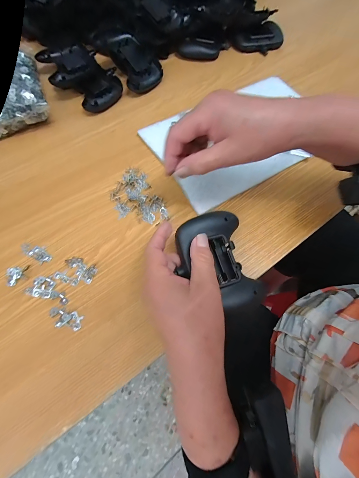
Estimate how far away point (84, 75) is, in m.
0.398
